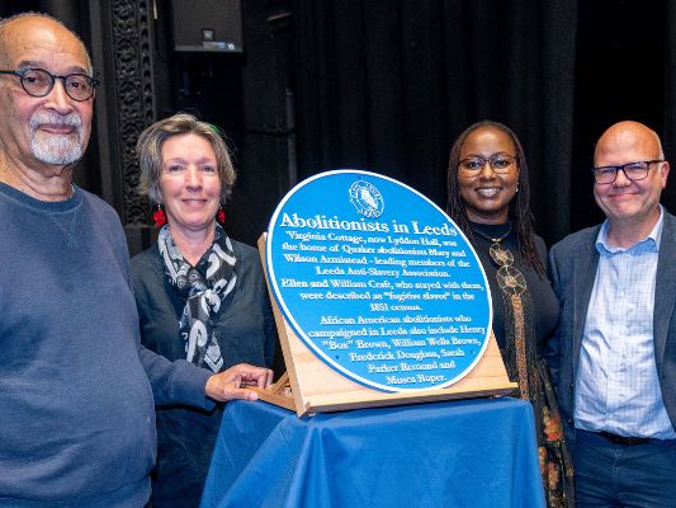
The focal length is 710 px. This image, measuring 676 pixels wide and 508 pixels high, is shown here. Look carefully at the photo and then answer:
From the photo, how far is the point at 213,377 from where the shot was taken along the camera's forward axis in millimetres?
1595

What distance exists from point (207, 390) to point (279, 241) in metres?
0.46

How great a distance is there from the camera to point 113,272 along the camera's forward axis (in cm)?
163

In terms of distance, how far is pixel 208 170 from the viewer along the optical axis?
6.57ft

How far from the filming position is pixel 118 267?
5.48 feet

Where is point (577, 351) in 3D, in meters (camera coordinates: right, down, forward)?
(0.73, 0.29, 2.12)

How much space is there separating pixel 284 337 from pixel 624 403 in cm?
122

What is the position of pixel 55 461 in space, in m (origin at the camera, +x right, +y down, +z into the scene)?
(-0.55, 0.41, 1.44)

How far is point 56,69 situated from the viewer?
155 cm

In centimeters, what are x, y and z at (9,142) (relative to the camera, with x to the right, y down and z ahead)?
(-69, -23, 155)

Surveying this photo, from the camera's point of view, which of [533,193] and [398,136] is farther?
[398,136]

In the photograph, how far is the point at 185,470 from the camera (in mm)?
1908

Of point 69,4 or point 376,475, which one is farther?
point 69,4

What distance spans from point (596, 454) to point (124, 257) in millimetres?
1441

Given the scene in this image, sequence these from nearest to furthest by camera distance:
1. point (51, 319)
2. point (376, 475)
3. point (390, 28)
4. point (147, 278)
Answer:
point (376, 475)
point (51, 319)
point (147, 278)
point (390, 28)

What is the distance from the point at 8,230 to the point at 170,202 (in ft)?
1.81

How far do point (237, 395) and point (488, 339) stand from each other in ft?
1.74

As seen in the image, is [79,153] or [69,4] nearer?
[79,153]

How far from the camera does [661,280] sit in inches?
79.5

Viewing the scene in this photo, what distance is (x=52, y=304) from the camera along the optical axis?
1468mm

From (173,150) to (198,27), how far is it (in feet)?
7.80

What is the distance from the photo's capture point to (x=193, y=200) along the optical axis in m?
1.96

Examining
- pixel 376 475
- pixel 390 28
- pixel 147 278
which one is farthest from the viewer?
pixel 390 28
